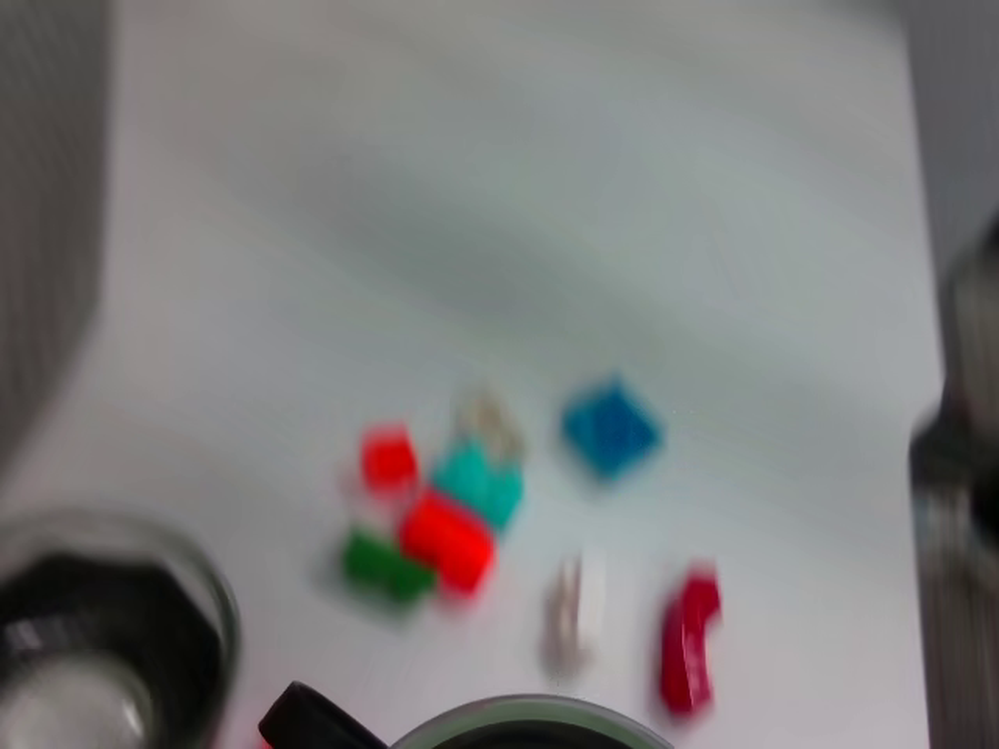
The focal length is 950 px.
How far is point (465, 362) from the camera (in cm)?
38.3
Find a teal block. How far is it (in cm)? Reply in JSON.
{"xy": [487, 490], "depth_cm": 32.2}
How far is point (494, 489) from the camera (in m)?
0.323
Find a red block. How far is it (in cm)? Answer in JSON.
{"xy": [442, 537], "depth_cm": 31.1}
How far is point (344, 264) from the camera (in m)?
0.395
